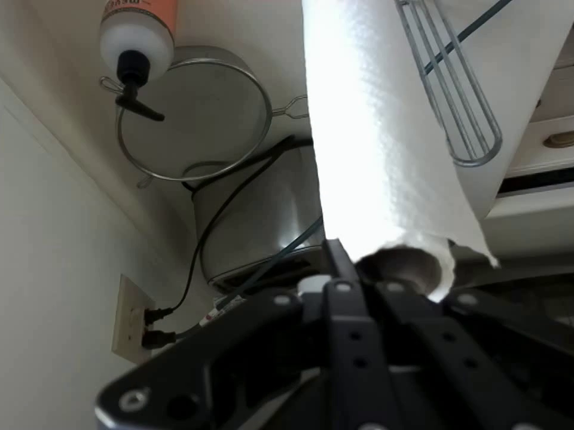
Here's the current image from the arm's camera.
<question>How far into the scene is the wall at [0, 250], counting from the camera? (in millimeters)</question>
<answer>I'd say 413 mm.</answer>
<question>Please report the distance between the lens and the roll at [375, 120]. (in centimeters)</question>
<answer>17.8 cm or so.</answer>
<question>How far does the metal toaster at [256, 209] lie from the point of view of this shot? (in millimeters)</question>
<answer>649 mm.</answer>
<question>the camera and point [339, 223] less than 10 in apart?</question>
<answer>Yep</answer>
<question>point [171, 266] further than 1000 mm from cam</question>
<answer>Nope</answer>
